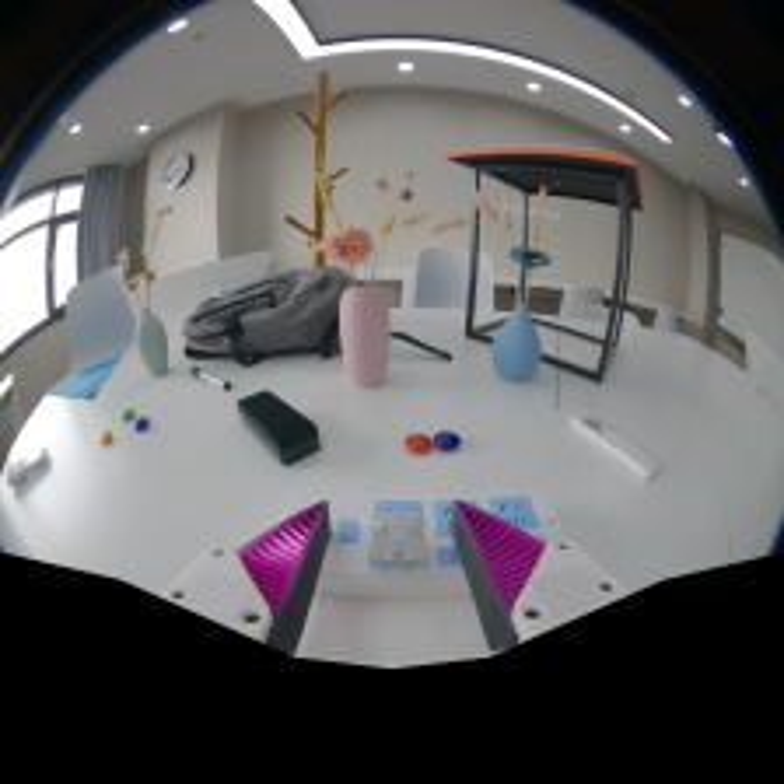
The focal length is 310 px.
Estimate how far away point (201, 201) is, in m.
1.78
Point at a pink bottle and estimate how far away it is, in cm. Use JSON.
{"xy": [362, 309], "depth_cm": 43.4}
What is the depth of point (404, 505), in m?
0.23
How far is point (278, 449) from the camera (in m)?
0.30
